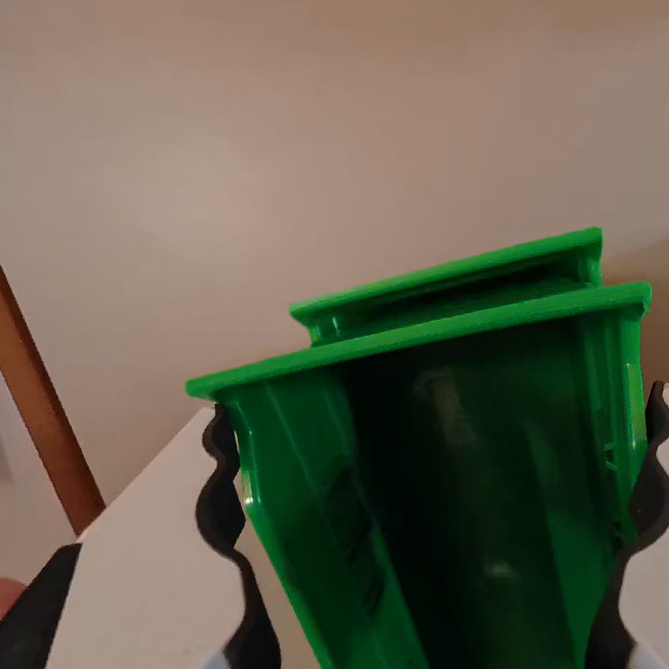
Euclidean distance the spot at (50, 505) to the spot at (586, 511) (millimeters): 340
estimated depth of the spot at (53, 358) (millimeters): 366
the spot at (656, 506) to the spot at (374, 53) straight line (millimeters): 251
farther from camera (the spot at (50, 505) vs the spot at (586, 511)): spot at (50, 505)
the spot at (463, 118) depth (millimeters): 266
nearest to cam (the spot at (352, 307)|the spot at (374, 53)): spot at (352, 307)
